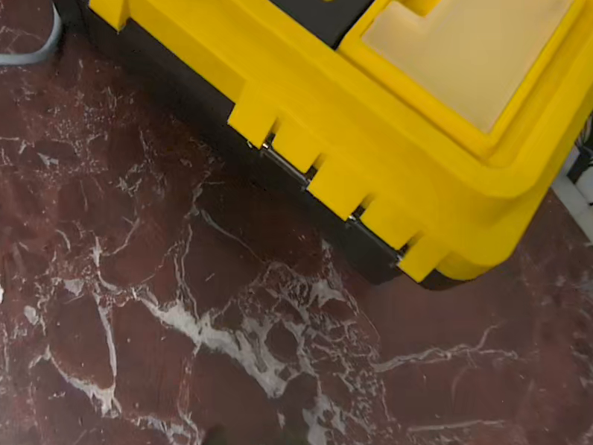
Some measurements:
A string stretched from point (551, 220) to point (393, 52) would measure 26.1 cm.
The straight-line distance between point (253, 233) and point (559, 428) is 24.4 cm.
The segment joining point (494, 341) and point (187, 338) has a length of 22.0 cm.
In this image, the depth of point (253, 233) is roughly 37.7 cm.
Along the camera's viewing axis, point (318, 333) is 36.7 cm out.
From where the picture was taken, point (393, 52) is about 22.6 cm away.
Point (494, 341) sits 38.8 cm from the camera.
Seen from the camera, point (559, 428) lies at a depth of 38.0 cm.
